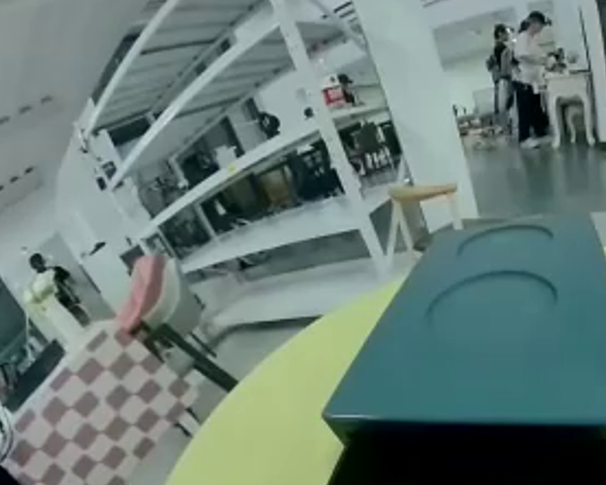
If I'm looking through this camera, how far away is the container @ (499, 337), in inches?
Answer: roughly 5.2 in
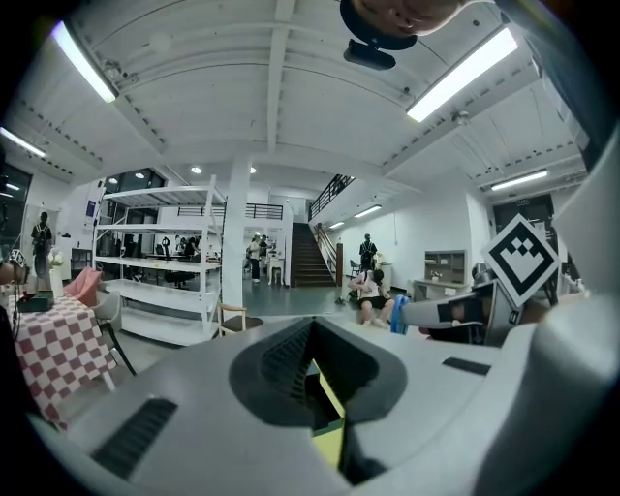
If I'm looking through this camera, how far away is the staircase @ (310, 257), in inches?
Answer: roughly 171.0 in
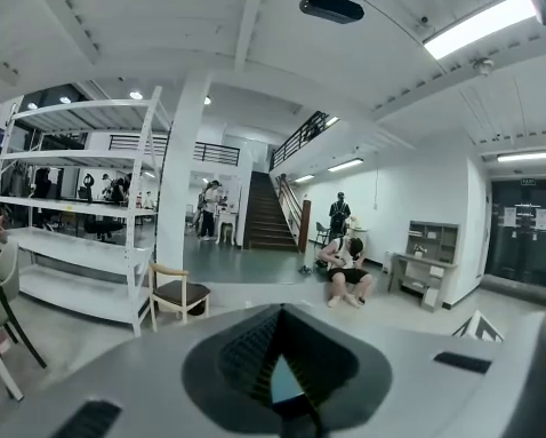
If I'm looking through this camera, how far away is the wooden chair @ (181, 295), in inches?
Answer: roughly 45.6 in
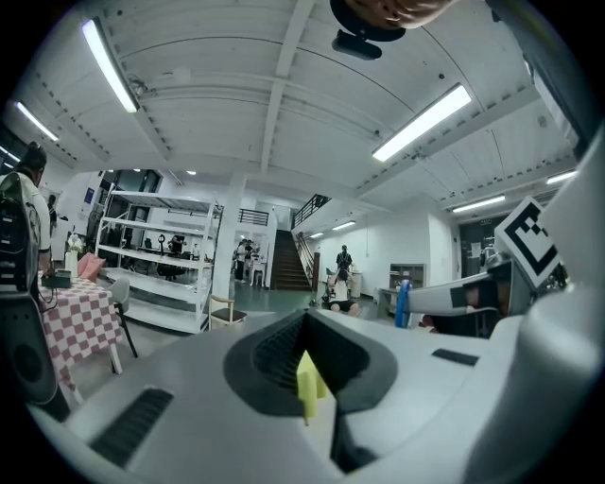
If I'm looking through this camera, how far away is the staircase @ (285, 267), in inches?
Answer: roughly 171.1 in
